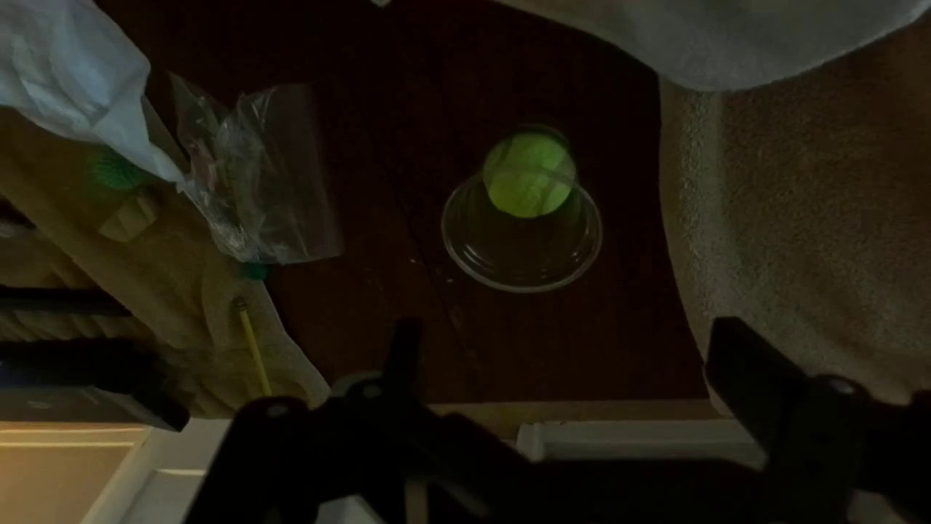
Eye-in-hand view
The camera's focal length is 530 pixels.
Question: How far is the yellow-green ball at 530,177 from me, looking through this camera? Use a full sentence.
Answer: The depth of the yellow-green ball at 530,177 is 0.34 meters.

Question: Hey, how wide's the yellow-green ball at 530,177? Use a full sentence.
Answer: Edge to edge, the yellow-green ball at 530,177 spans 0.06 meters.

Question: Length of the straight line joining the pencil at 254,349 and the yellow-green ball at 530,177? Use a full sentence.
Answer: The vector from the pencil at 254,349 to the yellow-green ball at 530,177 has a length of 0.41 meters.

